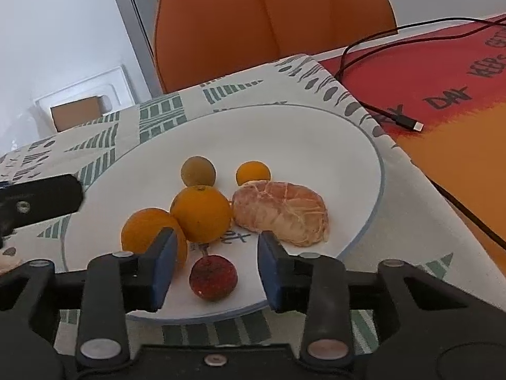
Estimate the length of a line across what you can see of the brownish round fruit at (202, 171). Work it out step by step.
True size ~ 2.6 cm
Edges: (181, 171), (215, 171)
Size in the image = 215 - 181 = 34 px
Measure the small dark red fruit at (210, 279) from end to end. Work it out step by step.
True size ~ 2.5 cm
Edges: (200, 298), (224, 257)
Size in the image = sqrt((224 - 200)**2 + (298 - 257)**2) = 48 px
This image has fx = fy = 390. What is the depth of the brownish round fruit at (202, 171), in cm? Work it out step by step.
Depth = focal length * true size / size in the image = 390 * 2.6 / 34 = 29.8 cm
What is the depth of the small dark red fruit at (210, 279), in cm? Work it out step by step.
Depth = focal length * true size / size in the image = 390 * 2.5 / 48 = 20.3 cm
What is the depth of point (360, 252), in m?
0.203
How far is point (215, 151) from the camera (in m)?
0.311
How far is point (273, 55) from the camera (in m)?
0.757
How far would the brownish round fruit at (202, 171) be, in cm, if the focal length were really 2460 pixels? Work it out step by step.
Depth = focal length * true size / size in the image = 2460 * 2.6 / 34 = 188.1 cm
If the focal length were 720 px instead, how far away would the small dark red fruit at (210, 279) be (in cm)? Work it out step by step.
Depth = focal length * true size / size in the image = 720 * 2.5 / 48 = 37.5 cm
